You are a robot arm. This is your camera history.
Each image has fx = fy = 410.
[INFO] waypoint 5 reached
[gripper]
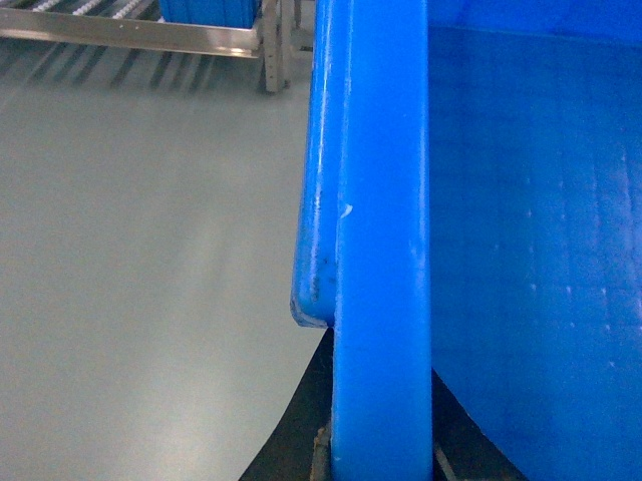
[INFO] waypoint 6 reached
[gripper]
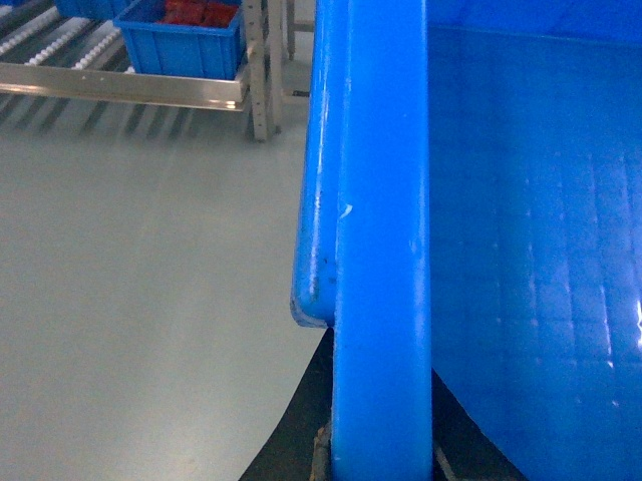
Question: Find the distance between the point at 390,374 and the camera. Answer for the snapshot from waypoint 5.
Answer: Roughly 6.2 cm from the viewpoint.

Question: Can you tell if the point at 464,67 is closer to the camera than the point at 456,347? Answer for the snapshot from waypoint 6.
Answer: no

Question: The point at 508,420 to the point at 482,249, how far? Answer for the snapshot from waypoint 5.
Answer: They're about 9.6 cm apart.

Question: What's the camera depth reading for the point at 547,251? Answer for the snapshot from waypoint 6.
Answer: Its depth is about 24.2 cm.

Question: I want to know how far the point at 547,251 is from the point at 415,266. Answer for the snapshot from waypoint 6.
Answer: ~21.0 cm

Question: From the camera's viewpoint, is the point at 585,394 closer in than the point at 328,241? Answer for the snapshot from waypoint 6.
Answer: no

